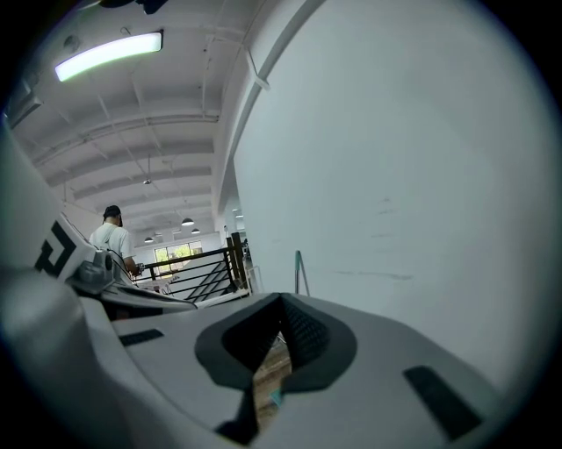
Prompt: Going by depth from the camera, is the point at 300,279 the nearer one relative to the point at 373,148?
A: Yes
B: No
Response: B

Prompt: Give me the depth of the point at 233,186.
A: 124.0cm
B: 65.4cm
C: 34.5cm
D: 235.2cm
Response: D

Prompt: Which object, the point at 279,144 or the point at 311,169, has more distance to the camera?
A: the point at 311,169
B: the point at 279,144
Response: B

Prompt: Need to know if the point at 284,137 is further from the camera than the point at 256,196.
A: No
B: Yes
Response: A

